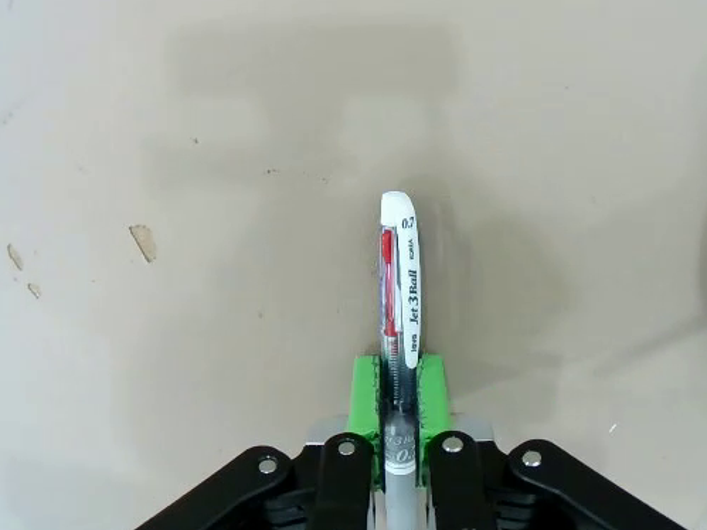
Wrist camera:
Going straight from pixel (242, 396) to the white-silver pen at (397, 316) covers 0.064 m.
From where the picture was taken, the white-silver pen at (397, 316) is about 0.136 m away.
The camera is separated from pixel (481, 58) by 0.125 m.
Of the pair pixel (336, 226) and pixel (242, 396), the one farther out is pixel (242, 396).
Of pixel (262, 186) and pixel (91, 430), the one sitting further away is pixel (91, 430).
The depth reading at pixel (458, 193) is 0.137 m.
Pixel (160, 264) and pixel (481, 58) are 0.111 m apart.
